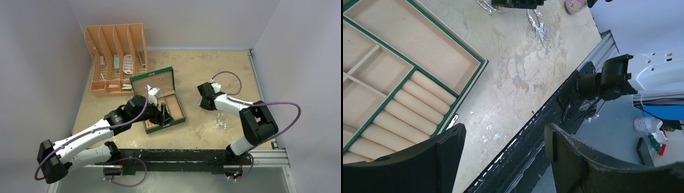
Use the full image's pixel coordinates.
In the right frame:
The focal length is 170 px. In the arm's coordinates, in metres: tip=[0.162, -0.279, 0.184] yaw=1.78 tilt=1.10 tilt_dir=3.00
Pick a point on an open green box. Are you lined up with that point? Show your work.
Open green box: at (464, 44)
Going straight down, the gripper lands at: (453, 126)
Error right in the image ≈ -0.007 m (measured in the arm's xy plane; from this camera angle, the point appears right of the landing spot)
Error up in the image ≈ 0.119 m
Image right, in the arm's axes = (cos(yaw), sin(yaw)) = (cos(1.78), sin(1.78)) = (-0.208, 0.978)
Image up, in the arm's axes = (-sin(yaw), cos(yaw)) = (-0.978, -0.208)
Move = error right × image right + error up × image up = -0.007 × (-0.208, 0.978) + 0.119 × (-0.978, -0.208) = (-0.115, -0.032) m
New position = tip + move = (0.162, -0.279) + (-0.115, -0.032) = (0.047, -0.311) m
Distance to move = √((-0.115)² + (-0.032)²) = 0.119 m
Lined up (within 0.02 m)? 0.119 ≥ 0.02, so no
